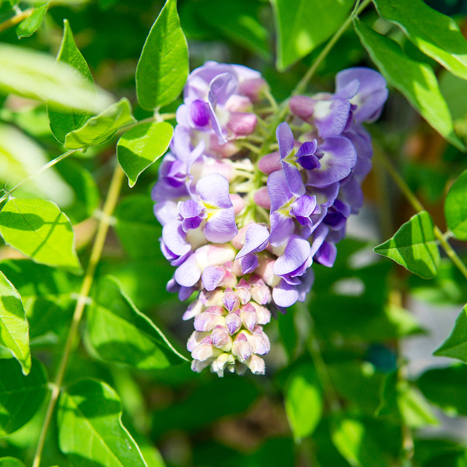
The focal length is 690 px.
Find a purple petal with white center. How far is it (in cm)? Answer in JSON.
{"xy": [333, 161], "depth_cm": 22.0}
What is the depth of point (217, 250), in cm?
22.3
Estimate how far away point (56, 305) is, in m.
0.26
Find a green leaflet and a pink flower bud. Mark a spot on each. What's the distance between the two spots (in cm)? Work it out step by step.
Green leaflet: at (410, 81), depth ≈ 22.3 cm
Pink flower bud: at (241, 347), depth ≈ 20.9 cm
Difference in the image plane ≈ 10.0 cm
Depth difference = 22.3 − 20.9 = 1.4 cm
Straight-line distance = √(difference in the image plane² + depth difference²) = √(10.0² + 1.4²) = 10.1 cm
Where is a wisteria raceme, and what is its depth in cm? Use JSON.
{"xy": [257, 199], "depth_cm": 22.6}
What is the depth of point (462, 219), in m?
0.25
